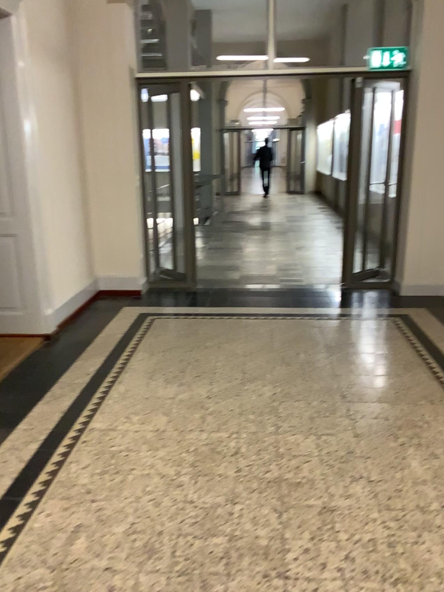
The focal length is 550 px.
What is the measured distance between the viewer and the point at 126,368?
150 inches

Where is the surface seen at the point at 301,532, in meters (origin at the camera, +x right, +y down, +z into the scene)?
(0.31, 0.92, 2.15)

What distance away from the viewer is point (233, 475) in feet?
8.32

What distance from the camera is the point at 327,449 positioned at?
2.74 meters

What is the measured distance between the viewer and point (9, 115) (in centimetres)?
393

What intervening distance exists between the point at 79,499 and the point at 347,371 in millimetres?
2014

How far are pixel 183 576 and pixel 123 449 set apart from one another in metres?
0.93

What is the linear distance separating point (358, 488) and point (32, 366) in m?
2.42

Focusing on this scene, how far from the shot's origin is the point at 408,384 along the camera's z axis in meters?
3.51

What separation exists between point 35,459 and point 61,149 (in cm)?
312

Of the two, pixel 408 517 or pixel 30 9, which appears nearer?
pixel 408 517

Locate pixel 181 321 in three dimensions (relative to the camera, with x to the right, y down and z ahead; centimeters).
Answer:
(-36, 22, 481)

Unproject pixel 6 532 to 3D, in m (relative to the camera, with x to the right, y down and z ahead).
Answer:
(-0.85, 0.93, 2.16)

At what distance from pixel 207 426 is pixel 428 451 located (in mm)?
1129

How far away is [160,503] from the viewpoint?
234 centimetres

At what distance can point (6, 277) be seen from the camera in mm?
4260

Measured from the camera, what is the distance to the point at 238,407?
320cm

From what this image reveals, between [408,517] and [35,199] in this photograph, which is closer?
[408,517]

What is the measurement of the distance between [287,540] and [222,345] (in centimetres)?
219

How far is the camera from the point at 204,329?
459 centimetres
